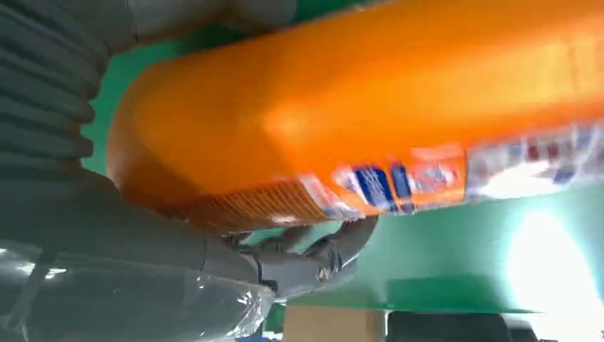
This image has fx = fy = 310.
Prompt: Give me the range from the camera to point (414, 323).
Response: 27.4 inches

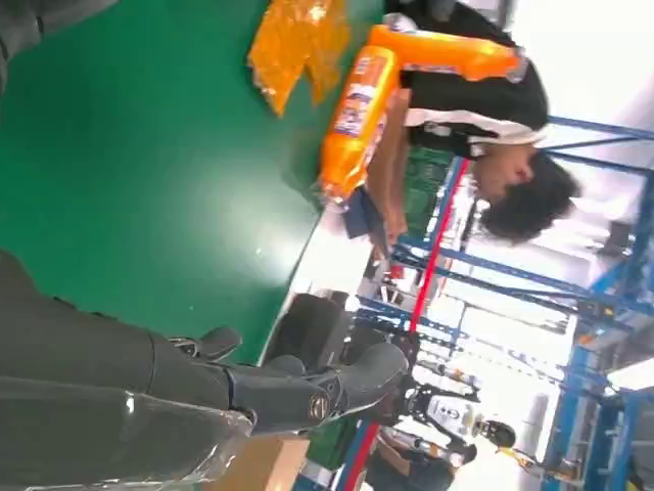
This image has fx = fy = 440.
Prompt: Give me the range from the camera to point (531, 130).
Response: 40.2 inches

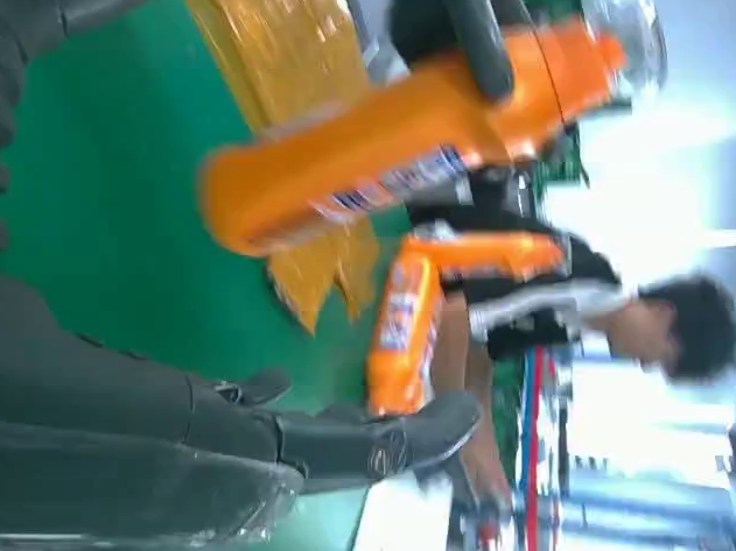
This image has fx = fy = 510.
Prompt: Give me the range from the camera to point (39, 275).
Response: 11.4 inches

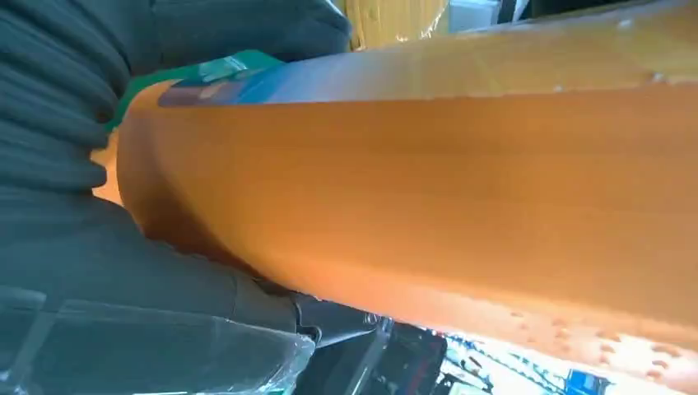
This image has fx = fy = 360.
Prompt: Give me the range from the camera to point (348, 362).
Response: 29.6 inches

